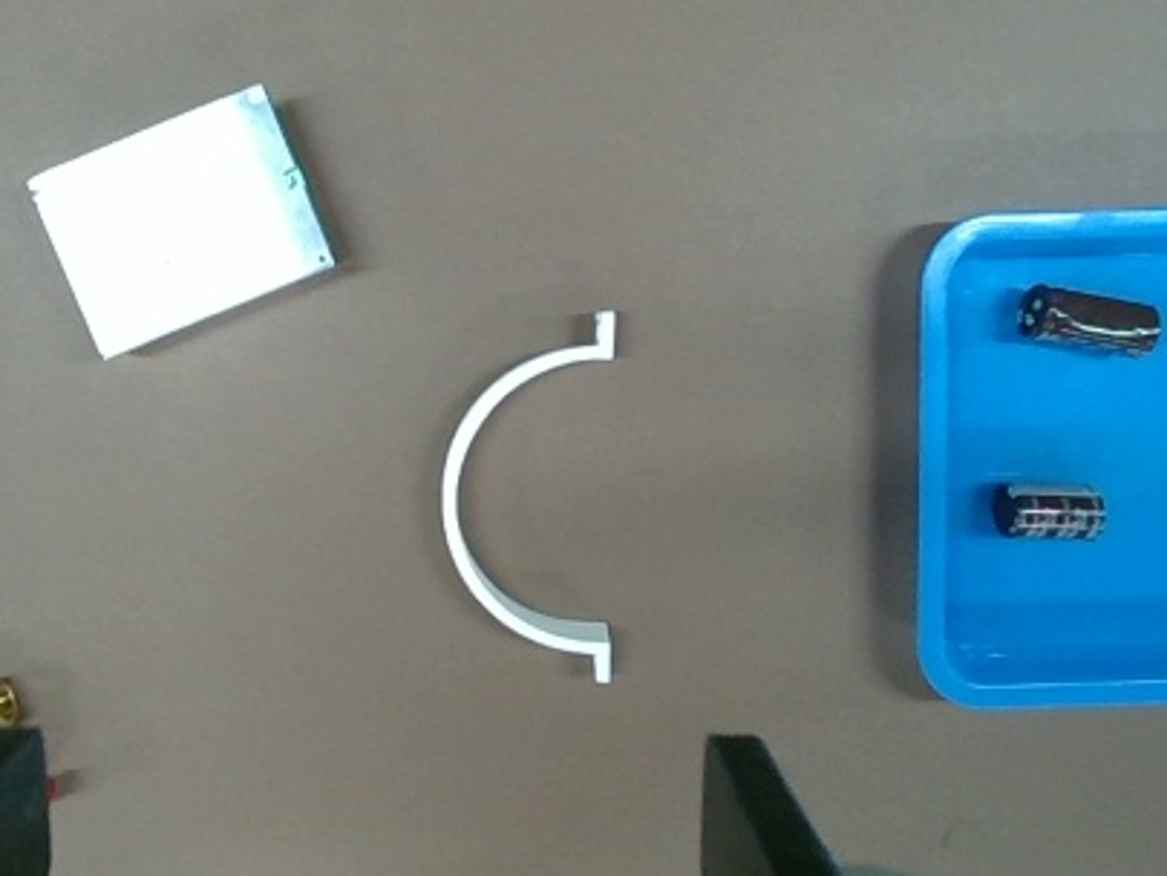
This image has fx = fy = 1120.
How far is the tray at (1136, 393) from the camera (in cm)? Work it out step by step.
True span ≈ 26.4 cm
Edge pixels: (1136, 211), (1136, 701)
Span in pixels = 701 - 211 = 490 px
Distance = focal length · true span / span in pixels = 1120 · 26.4 / 490 = 60.3 cm
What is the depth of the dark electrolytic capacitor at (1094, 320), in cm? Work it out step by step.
True span ≈ 7.2 cm
Edge pixels: (1022, 309), (1159, 331)
Span in pixels = √((1159 - 1022)² + (331 - 309)²) = 139 px
Distance = focal length · true span / span in pixels = 1120 · 7.2 / 139 = 58.0 cm
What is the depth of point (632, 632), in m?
0.623
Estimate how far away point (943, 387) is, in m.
0.574
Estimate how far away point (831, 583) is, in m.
0.620
